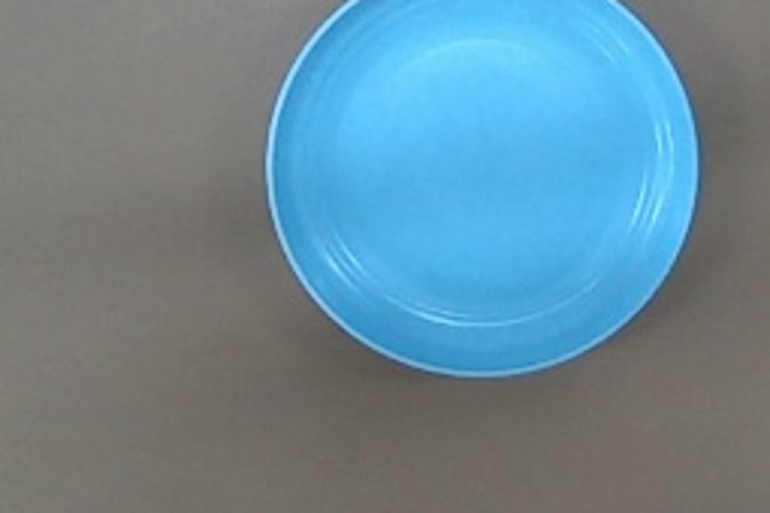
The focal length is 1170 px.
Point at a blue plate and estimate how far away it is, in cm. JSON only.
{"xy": [481, 161], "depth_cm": 55.5}
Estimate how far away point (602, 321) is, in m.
0.550
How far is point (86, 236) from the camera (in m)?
0.561
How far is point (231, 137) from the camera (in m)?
0.555
